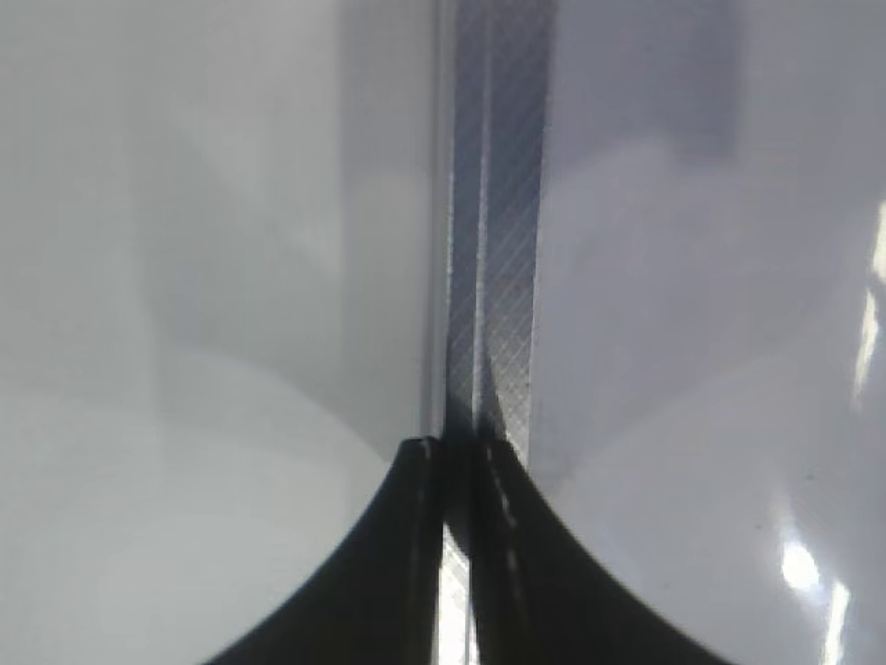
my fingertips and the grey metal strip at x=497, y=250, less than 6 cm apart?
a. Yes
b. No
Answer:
a. Yes
